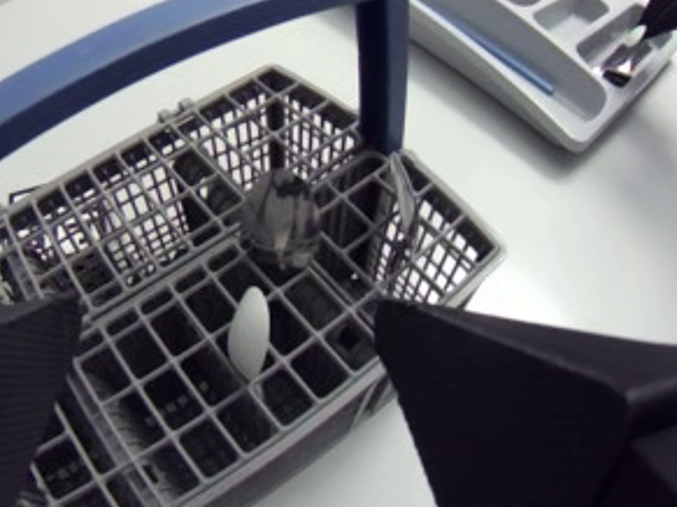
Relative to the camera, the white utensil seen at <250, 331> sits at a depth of 149mm.
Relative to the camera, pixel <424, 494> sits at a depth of 259mm.
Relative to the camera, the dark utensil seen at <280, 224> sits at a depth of 176mm.
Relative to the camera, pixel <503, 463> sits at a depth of 71mm.
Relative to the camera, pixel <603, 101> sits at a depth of 393mm.
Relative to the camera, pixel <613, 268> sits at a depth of 339mm.
